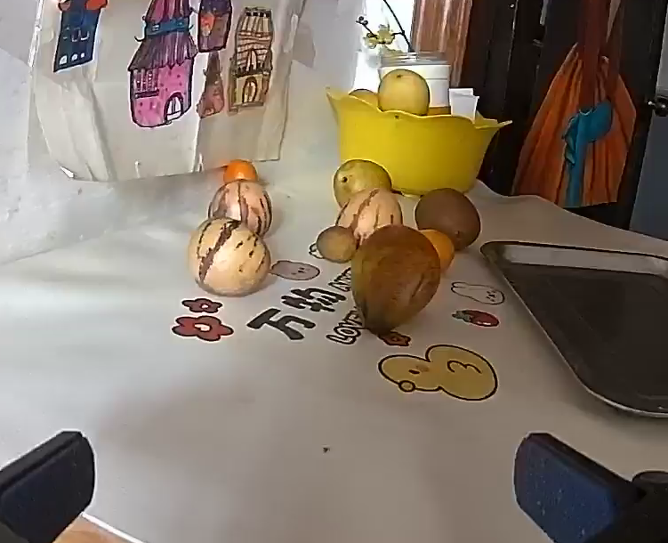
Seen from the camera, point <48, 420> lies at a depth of 23.2 cm.
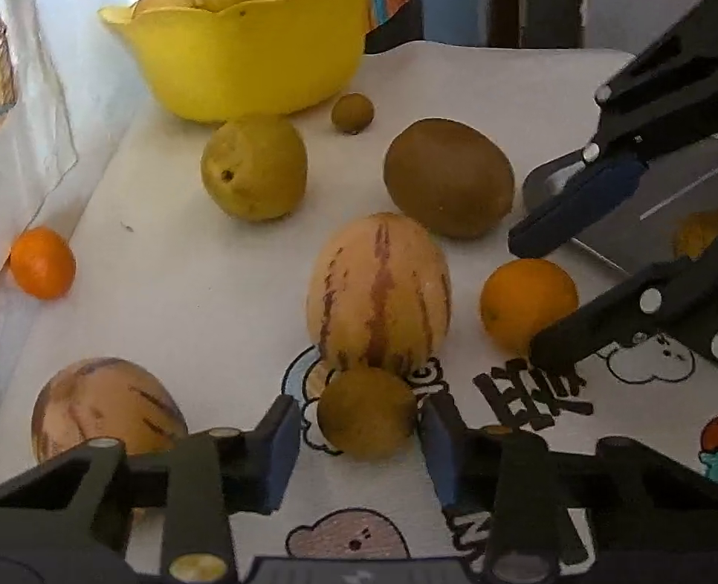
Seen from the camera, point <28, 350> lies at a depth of 20.4 cm.
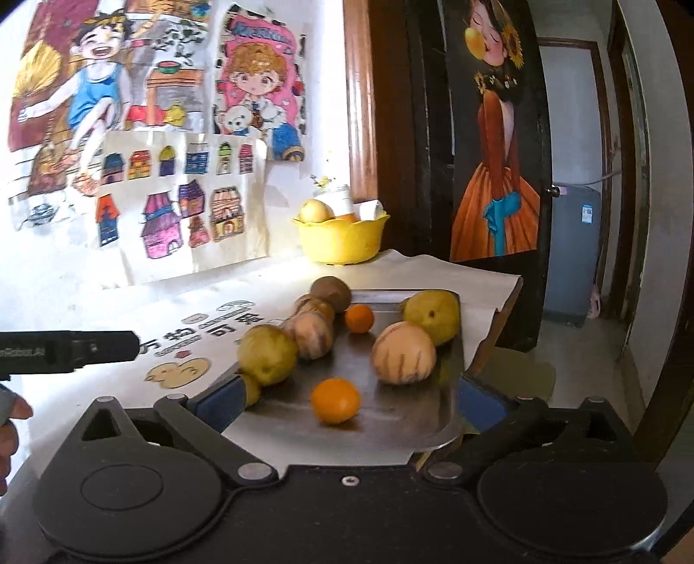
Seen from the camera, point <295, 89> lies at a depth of 66.2 cm.
